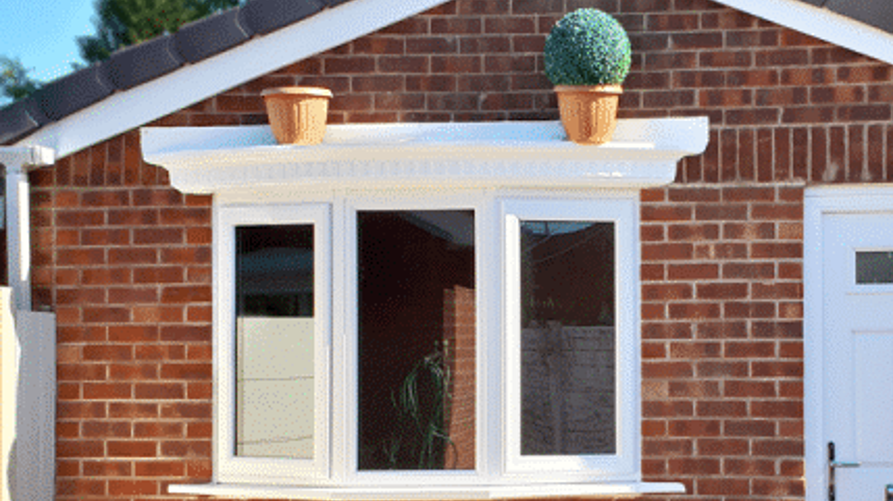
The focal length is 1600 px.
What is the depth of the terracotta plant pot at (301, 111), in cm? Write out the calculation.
Edges: (262, 95), (332, 95)
Real span ≈ 29.4 cm
Span in the image = 332 - 262 = 70 px
Distance from the camera = focal length * real span / span in the image = 1600 * 29.4 / 70 = 672.0 cm
